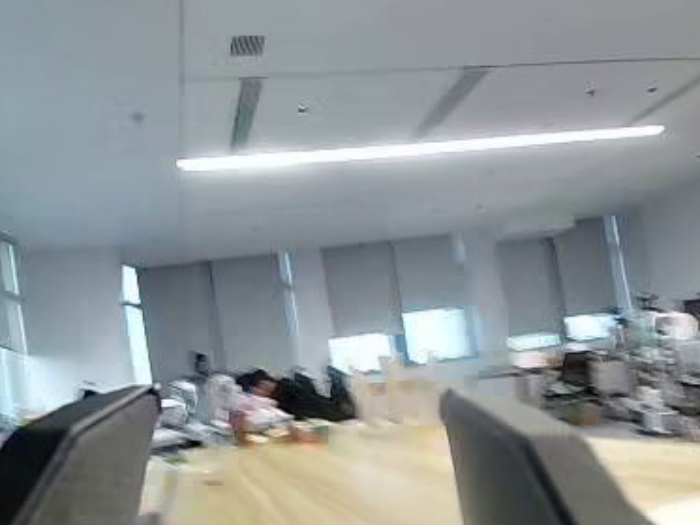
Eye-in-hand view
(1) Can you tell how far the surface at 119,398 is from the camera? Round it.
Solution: 0.08 m
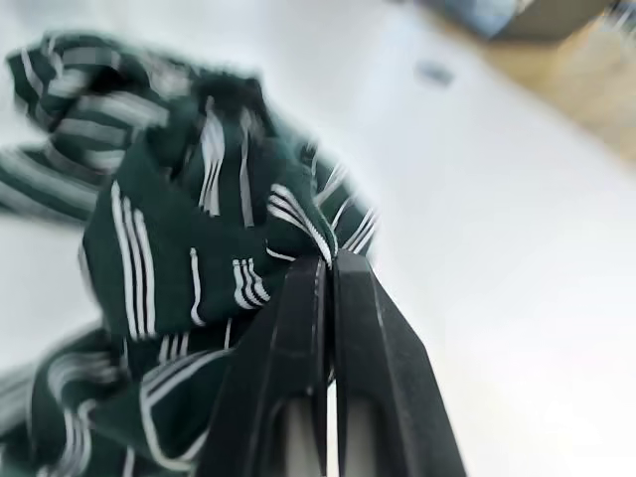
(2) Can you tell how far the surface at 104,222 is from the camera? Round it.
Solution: 0.15 m
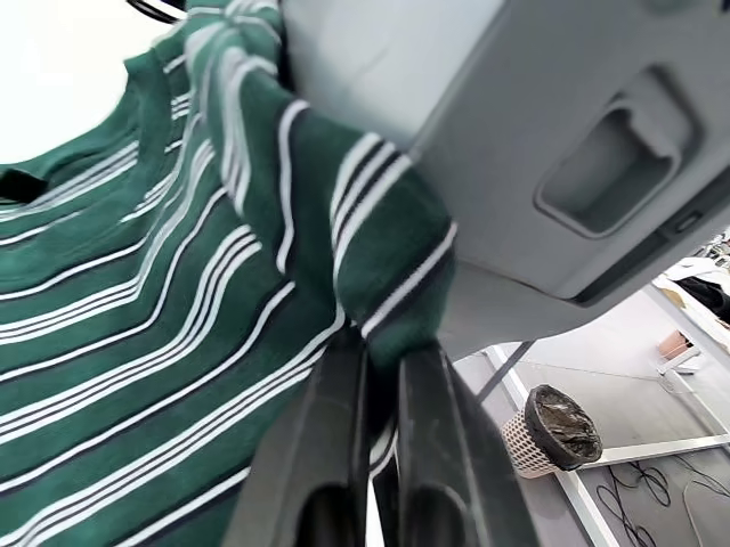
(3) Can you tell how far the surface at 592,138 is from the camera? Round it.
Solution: 0.09 m
